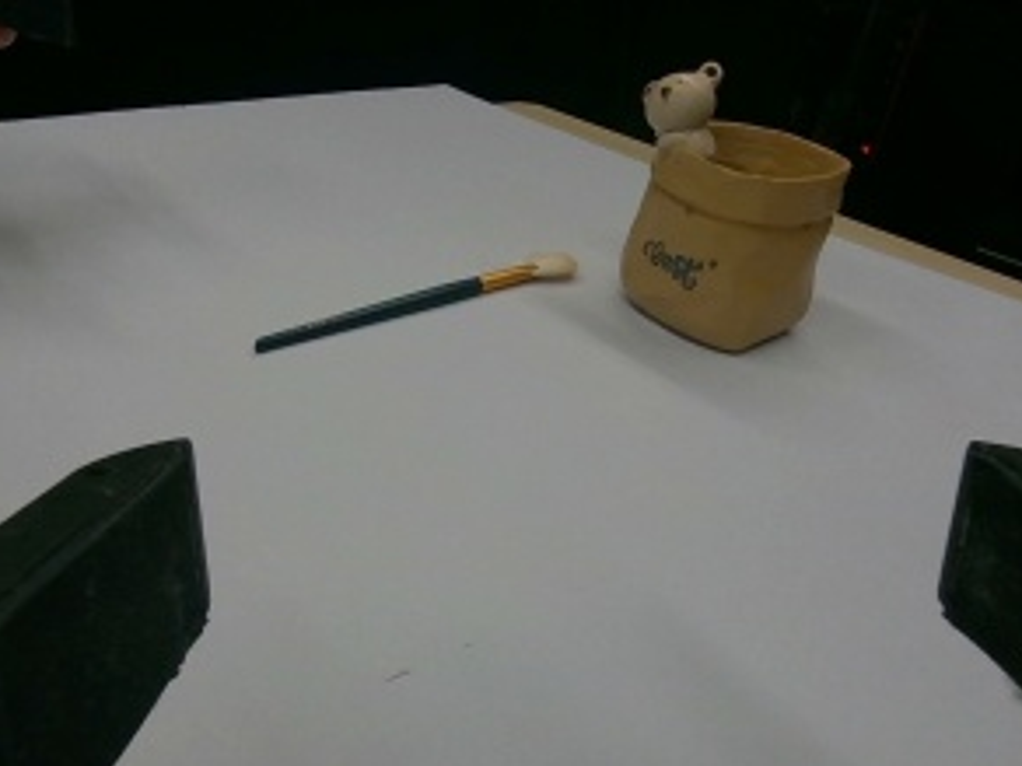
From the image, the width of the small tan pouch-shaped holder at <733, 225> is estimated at 7.5 cm.
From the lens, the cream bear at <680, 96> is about 29.8 cm away.
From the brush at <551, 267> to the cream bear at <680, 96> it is 10.2 cm.
